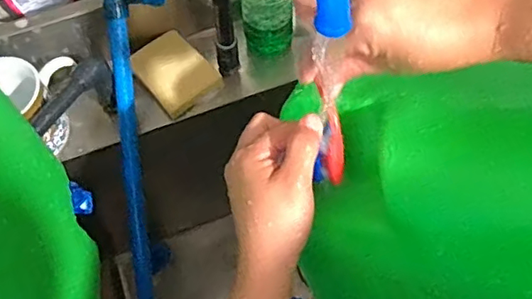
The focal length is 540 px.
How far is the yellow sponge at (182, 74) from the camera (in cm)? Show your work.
Opposite edges: (150, 41), (199, 101)
Real span ≈ 9.5 cm
Span in pixels = √((199 − 150)² + (101 − 41)²) = 77 px
Distance = focal length × real span / span in pixels = 540 × 9.5 / 77 = 66.6 cm
